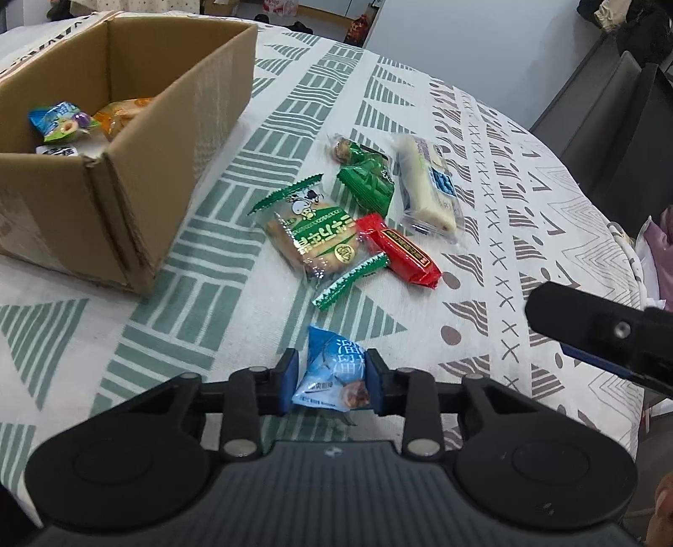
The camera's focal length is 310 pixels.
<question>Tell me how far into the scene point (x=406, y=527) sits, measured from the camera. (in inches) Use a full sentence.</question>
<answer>Seen from the camera, point (x=406, y=527) lies at a depth of 1.5 inches.</answer>
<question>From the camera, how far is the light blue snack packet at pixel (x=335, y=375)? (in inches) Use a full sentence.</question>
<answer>The camera sees the light blue snack packet at pixel (x=335, y=375) at a depth of 5.2 inches.</answer>
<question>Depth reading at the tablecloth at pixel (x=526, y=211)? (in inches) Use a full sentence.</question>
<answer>The estimated depth of the tablecloth at pixel (x=526, y=211) from the camera is 12.2 inches.</answer>
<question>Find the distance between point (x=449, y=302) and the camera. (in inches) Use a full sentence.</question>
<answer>Relative to the camera, point (x=449, y=302) sits at a depth of 8.4 inches.</answer>
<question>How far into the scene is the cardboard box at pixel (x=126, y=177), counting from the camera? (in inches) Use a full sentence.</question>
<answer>Relative to the camera, the cardboard box at pixel (x=126, y=177) sits at a depth of 3.5 inches.</answer>
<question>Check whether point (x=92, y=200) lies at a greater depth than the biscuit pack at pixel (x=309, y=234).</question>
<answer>No.</answer>
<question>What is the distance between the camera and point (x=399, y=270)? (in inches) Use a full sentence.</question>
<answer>The range from the camera to point (x=399, y=270) is 8.1 inches.</answer>
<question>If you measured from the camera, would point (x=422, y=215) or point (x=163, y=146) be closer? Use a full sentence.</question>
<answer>Of point (x=422, y=215) and point (x=163, y=146), the shallower in depth is point (x=163, y=146).</answer>
